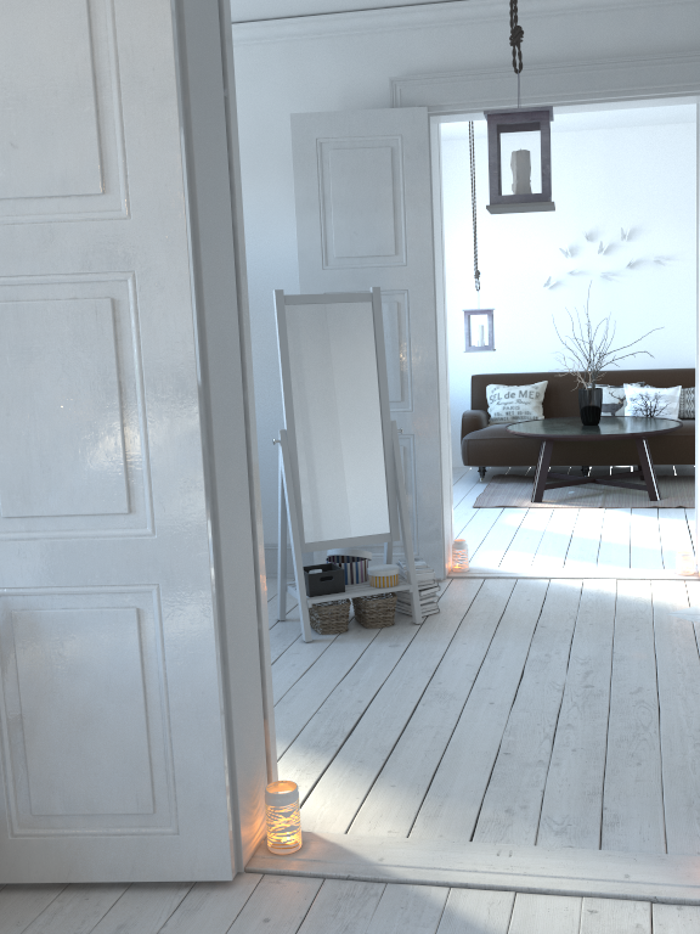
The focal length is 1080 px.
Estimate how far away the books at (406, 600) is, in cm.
500.0
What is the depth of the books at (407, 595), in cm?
500.3
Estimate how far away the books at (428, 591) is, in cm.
499.0
